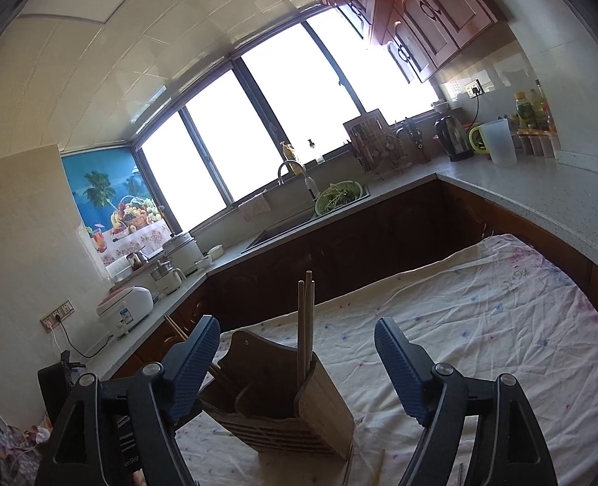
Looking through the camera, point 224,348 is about 588 millimeters away.
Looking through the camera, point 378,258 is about 1220 millimeters away.
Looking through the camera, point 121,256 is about 1585 millimeters away.
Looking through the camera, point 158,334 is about 1003 millimeters away.
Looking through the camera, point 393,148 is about 1336 millimeters away.
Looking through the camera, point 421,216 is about 1092 millimeters away.
